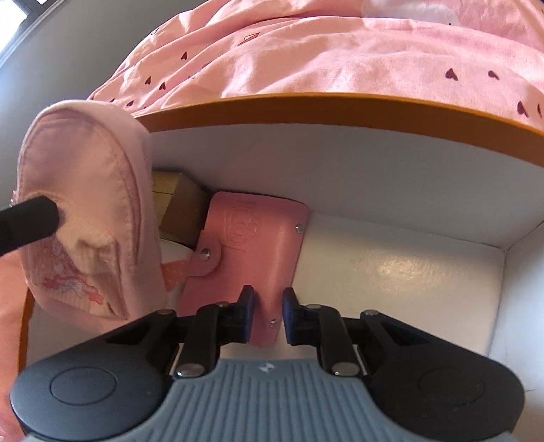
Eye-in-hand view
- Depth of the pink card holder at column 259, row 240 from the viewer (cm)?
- ~17.8 cm.
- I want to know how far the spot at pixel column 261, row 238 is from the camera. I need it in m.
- ~0.178 m.
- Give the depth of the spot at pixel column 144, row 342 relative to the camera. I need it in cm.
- ~6.2 cm.
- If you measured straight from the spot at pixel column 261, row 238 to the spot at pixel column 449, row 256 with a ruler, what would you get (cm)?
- ~13.1 cm.
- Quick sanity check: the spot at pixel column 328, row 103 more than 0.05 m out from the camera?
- Yes.
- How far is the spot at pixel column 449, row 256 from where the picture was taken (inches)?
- ~5.8 in.
